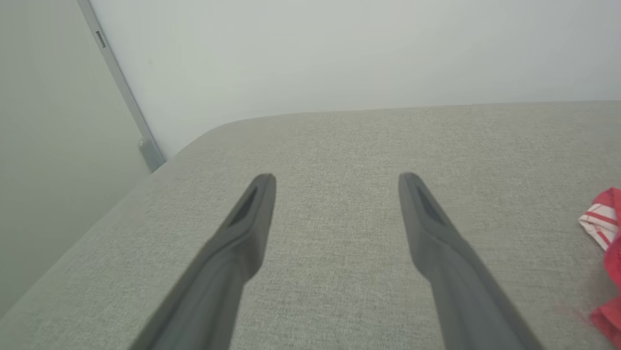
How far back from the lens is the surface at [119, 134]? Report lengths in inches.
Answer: ~33.2 in
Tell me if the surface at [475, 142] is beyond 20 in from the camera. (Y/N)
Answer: N
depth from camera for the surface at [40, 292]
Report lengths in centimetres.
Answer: ~31.5 cm
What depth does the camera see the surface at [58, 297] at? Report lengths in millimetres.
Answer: ~301 mm
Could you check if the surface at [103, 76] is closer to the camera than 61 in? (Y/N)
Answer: Y
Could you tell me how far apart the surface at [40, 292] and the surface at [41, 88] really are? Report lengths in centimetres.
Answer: ~52.7 cm
